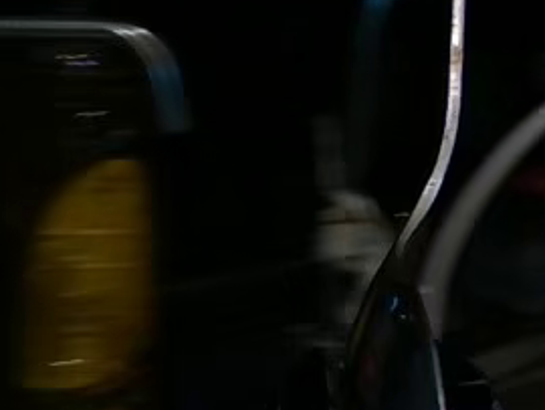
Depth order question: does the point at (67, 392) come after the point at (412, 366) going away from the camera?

Yes

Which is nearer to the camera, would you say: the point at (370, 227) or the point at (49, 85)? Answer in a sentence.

Out of the point at (370, 227) and the point at (49, 85), closest to the camera is the point at (49, 85).

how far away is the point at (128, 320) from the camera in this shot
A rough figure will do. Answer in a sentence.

From the look of it, the point at (128, 320) is 46 cm from the camera.

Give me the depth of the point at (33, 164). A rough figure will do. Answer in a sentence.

From the viewpoint of this photo, the point at (33, 164) is 41 cm away.

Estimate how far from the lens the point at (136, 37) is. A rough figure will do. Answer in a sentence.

Looking through the camera, the point at (136, 37) is about 29 cm away.

